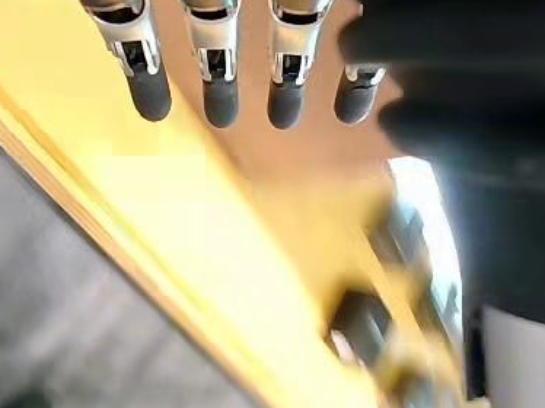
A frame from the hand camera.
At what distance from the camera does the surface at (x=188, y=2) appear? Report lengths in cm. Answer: Around 12.1 cm.
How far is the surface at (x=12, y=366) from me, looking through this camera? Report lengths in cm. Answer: Around 51.9 cm.
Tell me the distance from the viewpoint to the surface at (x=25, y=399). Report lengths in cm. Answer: Around 52.8 cm.
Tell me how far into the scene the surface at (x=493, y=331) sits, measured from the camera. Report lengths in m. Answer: Around 0.060 m.
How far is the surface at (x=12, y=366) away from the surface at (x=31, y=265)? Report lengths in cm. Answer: Around 11.7 cm.
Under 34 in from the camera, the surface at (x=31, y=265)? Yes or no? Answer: Yes.
